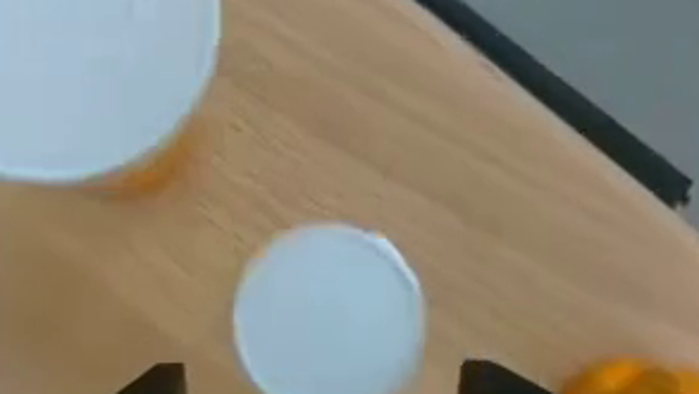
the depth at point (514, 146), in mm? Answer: 178 mm.
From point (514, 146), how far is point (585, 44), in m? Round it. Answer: 1.09 m.
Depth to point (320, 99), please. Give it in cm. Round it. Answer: 17 cm.
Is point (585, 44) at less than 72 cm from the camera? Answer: No.
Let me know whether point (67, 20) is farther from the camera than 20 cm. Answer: No.
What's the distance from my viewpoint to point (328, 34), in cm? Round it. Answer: 17 cm.
